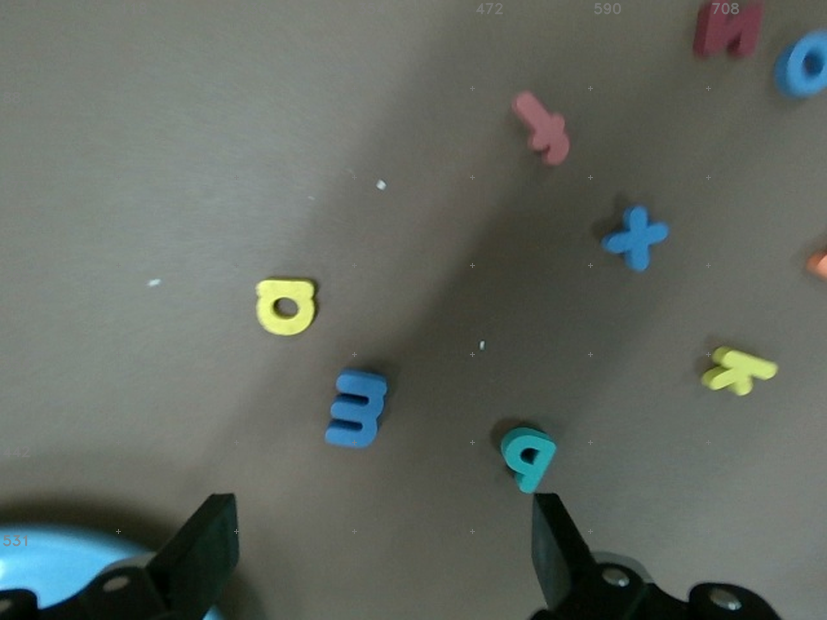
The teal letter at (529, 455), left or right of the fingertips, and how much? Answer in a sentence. I need to move sideways to line up with the teal letter at (529, 455), and the move is 6.8 cm right.
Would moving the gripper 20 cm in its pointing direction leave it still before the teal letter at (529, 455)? nope
